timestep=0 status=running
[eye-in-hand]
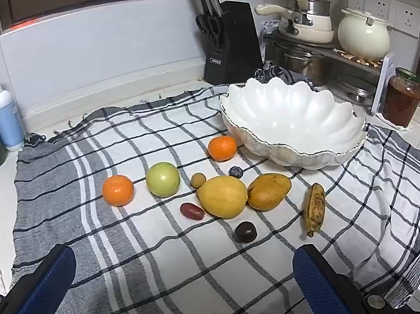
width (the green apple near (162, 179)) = 1.9 in
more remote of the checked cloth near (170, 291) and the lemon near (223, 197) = the lemon
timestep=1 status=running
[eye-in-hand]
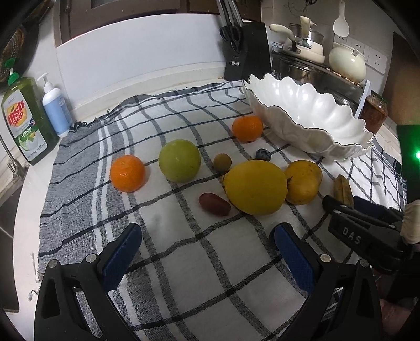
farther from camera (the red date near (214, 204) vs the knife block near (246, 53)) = the knife block
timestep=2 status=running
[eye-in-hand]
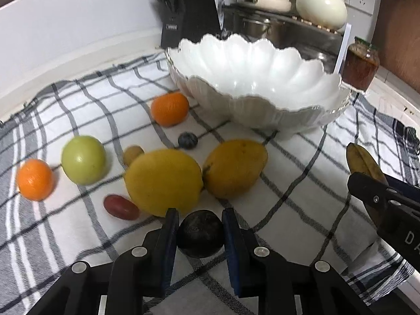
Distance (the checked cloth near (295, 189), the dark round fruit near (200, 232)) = 5.1 in
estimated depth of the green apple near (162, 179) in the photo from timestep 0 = 14.1 in
